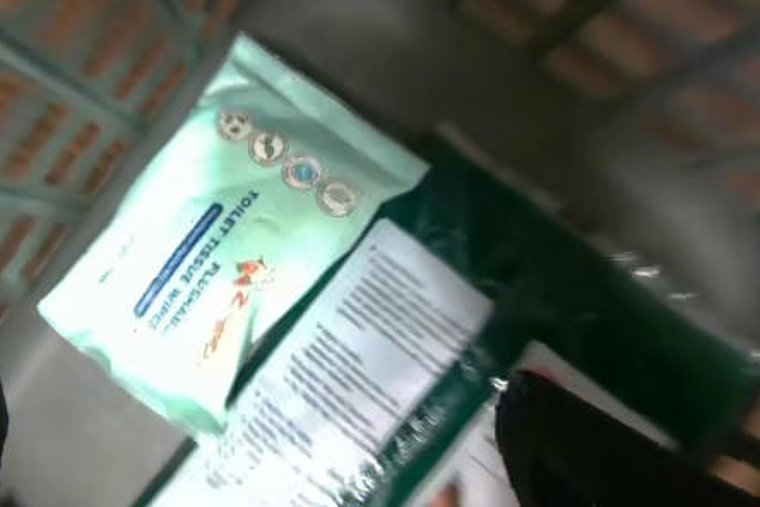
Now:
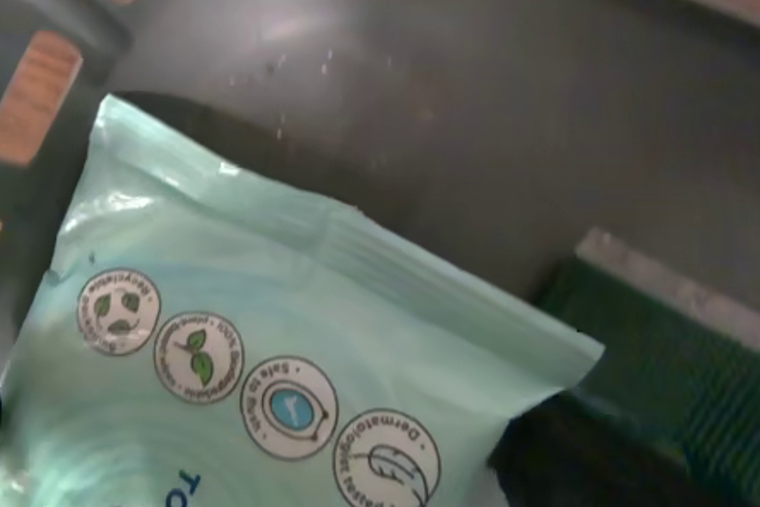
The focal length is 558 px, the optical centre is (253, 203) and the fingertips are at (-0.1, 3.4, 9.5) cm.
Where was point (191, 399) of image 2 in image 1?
[261, 162]
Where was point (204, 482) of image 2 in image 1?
[260, 195]
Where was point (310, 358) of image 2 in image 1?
[314, 154]
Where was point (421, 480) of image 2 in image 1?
[349, 203]
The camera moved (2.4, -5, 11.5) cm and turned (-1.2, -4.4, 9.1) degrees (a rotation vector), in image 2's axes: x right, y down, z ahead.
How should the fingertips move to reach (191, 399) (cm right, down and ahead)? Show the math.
Same point in image 1: (261, 162)
Lens distortion: small
With the camera's turn undone = (261, 162) rotated by (1.2, 4.4, -9.1) degrees = (296, 146)
Parallax in y = 146 - 399 = -253 px
Pixels from centre = 146 - 203 = -57 px
Depth = (focal length * move down - pixels from centre * move ahead) / parallax = (558 * (-5) - (-57) * 11.5) / (-253) = (-2790 - (-655.5)) / (-253) = -2134.5 / (-253) = 8.4 cm
Right of the camera = (x - centre x) * depth / focal length = (191 - 253) * 8.4 / 558 = -0.9 cm
Down from the camera = (y - centre y) * depth / focal length = (399 - 203) * 8.4 / 558 = 3.0 cm
From the fingertips = (right, down, depth) - fingertips = (-0.9, 3.0, 8.4) - (-0.1, 3.4, 9.5) = (-0.8, -0.4, -1.1) cm
Would the fingertips close on that exact spot? yes
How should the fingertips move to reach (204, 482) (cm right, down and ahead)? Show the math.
Same point in image 1: (260, 195)
Lens distortion: small
With the camera's turn undone = (260, 195) rotated by (1.2, 4.4, -9.1) degrees = (301, 179)
Parallax in y = 179 - 482 = -303 px
Pixels from centre = 179 - 203 = -24 px
Depth = (focal length * move down - pixels from centre * move ahead) / parallax = (558 * (-5) - (-24) * 11.5) / (-303) = (-2790 - (-276)) / (-303) = -2514 / (-303) = 8.3 cm
Right of the camera = (x - centre x) * depth / focal length = (204 - 253) * 8.3 / 558 = -0.7 cm
Down from the camera = (y - centre y) * depth / focal length = (482 - 203) * 8.3 / 558 = 4.2 cm
From the fingertips = (right, down, depth) - fingertips = (-0.7, 4.2, 8.3) - (-0.1, 3.4, 9.5) = (-0.6, 0.8, -1.2) cm
Would the fingertips close on that exact spot? yes
